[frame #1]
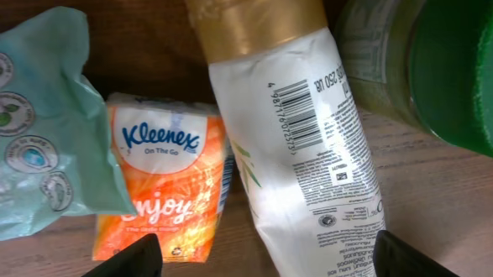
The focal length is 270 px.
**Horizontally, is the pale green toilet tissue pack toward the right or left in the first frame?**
left

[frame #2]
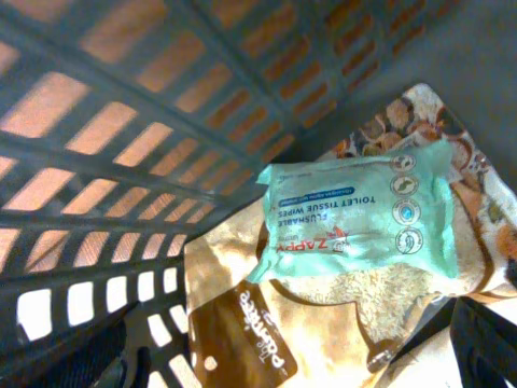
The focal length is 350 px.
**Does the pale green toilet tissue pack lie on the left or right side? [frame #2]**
right

